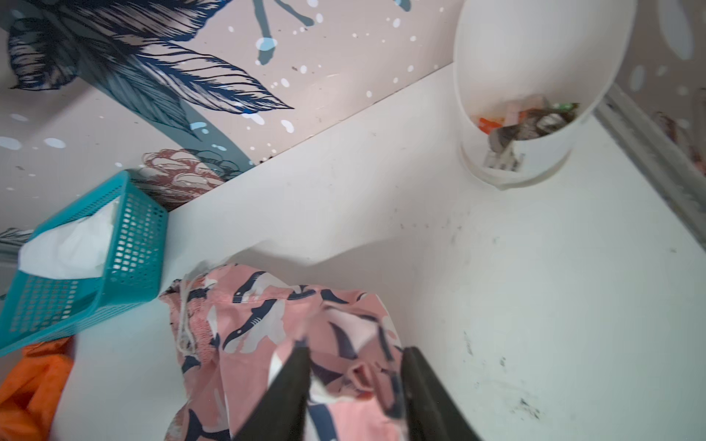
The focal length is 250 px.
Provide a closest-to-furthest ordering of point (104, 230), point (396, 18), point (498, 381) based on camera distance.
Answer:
point (498, 381) < point (396, 18) < point (104, 230)

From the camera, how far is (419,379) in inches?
3.03

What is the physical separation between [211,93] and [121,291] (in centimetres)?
34.7

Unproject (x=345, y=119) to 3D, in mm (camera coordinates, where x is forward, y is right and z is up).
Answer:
(450, -14, 168)

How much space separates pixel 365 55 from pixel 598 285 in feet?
1.356

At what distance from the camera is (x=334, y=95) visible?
0.449 m

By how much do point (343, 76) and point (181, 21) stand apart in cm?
23.5

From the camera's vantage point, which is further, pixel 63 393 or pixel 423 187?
pixel 63 393

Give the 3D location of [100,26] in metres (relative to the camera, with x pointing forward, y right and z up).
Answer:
(0.311, -0.319, 0.225)

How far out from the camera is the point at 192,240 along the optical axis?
49.9 centimetres

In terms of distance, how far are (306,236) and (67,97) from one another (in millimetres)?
401

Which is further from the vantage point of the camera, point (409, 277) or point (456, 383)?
point (409, 277)

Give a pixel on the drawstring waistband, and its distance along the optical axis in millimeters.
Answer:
(186, 317), 369 millimeters

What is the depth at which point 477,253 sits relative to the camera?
0.294m

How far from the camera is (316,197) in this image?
41.4 centimetres

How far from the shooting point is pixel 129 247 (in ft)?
1.470

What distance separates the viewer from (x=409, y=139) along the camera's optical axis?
0.381m

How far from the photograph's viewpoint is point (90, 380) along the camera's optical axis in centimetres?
47.7
